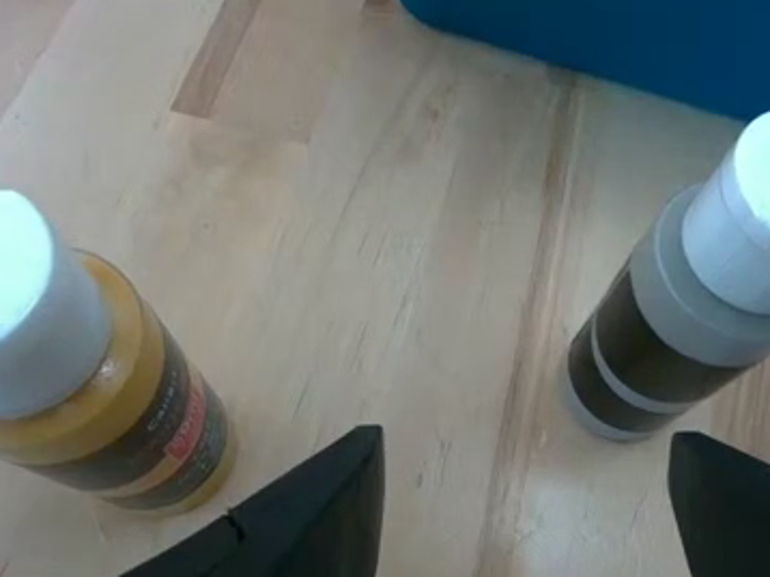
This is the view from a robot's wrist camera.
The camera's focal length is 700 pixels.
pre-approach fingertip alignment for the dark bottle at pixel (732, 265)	3.1 cm to the right; 2.9 cm up
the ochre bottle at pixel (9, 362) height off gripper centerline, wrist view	2.3 cm up
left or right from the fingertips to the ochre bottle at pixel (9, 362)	left
